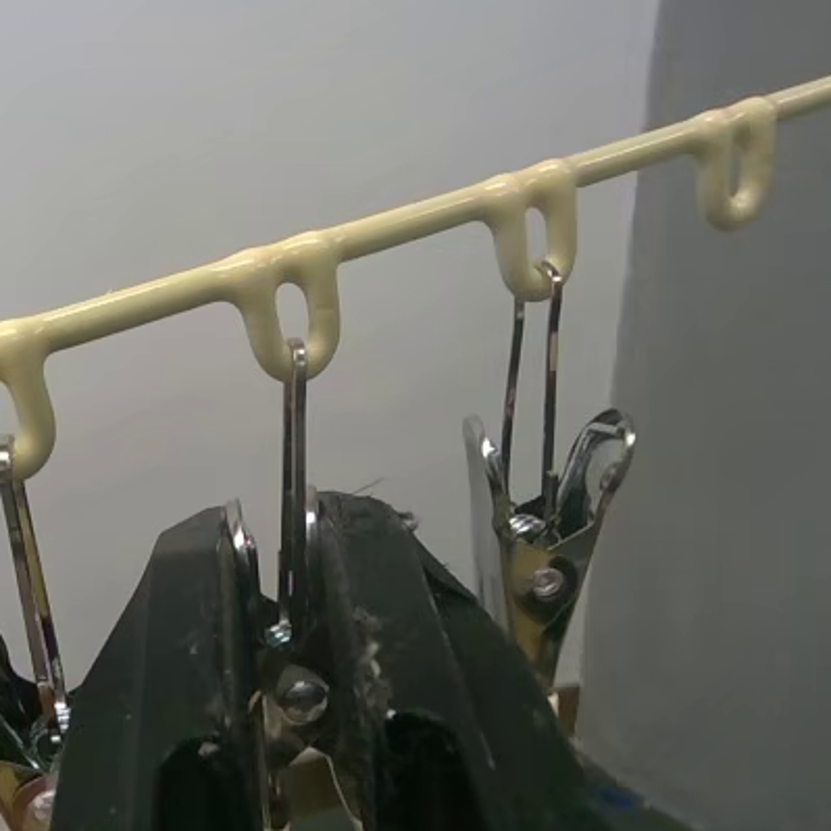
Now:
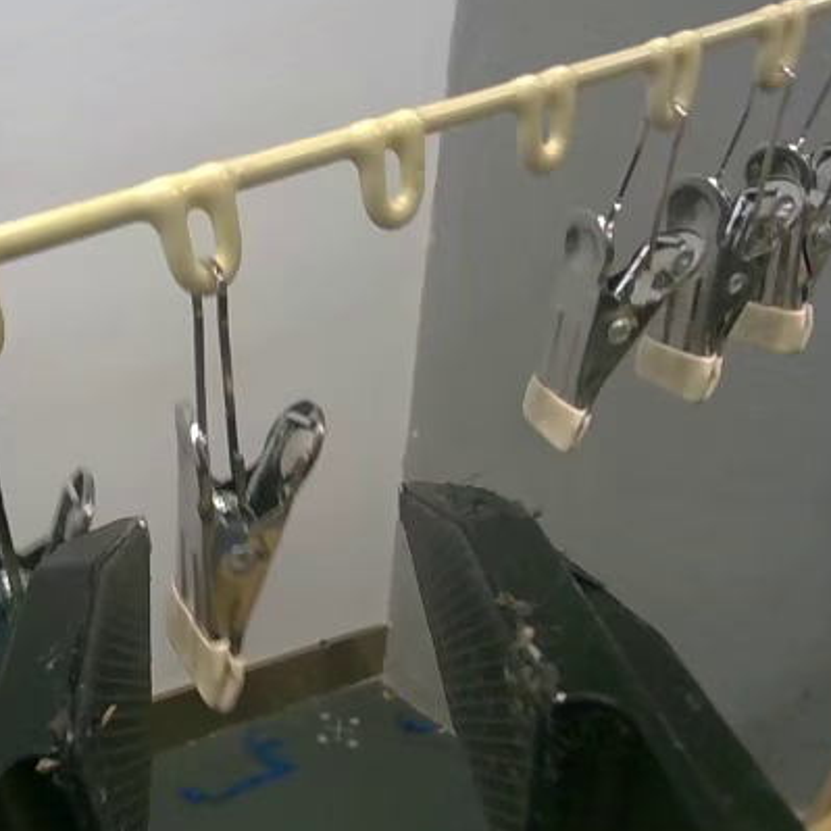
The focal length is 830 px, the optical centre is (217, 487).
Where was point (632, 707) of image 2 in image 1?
on the gripper
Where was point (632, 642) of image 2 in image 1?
on the gripper
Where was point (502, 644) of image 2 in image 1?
on the gripper
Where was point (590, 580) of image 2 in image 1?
on the gripper
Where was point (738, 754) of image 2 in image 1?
on the gripper
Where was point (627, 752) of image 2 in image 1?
on the gripper
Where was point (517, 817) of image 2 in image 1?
on the gripper
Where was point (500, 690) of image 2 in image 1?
on the gripper
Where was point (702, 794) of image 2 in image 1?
on the gripper
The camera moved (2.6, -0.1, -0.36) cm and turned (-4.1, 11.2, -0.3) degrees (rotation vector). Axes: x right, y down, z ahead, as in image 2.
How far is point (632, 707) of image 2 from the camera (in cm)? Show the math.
Same point in image 1: it moves with the camera, so can't triangulate
Depth by eye ≈ 6.4 cm
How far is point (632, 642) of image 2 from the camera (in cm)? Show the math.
Same point in image 1: it moves with the camera, so can't triangulate
Depth by eye ≈ 7.0 cm
